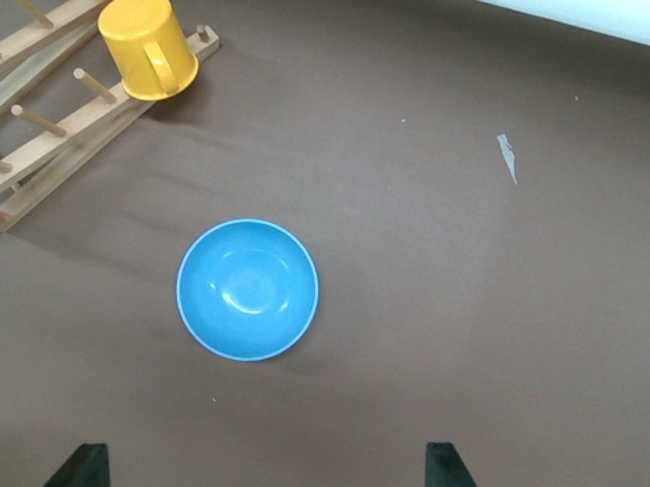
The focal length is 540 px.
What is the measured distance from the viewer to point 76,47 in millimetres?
555

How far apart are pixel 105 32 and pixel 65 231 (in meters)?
0.216

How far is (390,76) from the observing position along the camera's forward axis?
0.570 meters

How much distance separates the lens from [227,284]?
540 mm

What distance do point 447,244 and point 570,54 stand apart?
240 millimetres

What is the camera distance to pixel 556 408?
559mm

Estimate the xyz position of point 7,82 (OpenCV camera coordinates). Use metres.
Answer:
(-0.328, -0.166, 0.539)

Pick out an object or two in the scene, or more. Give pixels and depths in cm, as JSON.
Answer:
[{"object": "wooden peg drying rack", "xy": [25, 159], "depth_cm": 47.8}, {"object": "round glossy blue bowl", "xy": [246, 289], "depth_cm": 54.4}, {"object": "yellow plastic mug", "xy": [147, 46], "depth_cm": 44.9}, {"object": "small pale scrap", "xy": [508, 157], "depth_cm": 56.9}]

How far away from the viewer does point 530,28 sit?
1.891 ft

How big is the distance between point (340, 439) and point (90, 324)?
0.945 ft

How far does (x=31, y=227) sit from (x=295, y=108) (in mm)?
307

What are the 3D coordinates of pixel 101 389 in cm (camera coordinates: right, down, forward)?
(-23.4, 15.3, 54.9)

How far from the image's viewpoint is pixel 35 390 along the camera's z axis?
54.7 centimetres

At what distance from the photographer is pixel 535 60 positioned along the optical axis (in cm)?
57.5

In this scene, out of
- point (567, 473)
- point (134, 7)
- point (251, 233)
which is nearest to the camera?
point (134, 7)

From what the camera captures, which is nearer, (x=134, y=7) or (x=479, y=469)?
(x=134, y=7)

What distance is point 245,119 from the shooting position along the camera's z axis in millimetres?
564

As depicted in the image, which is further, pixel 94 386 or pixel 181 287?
pixel 94 386
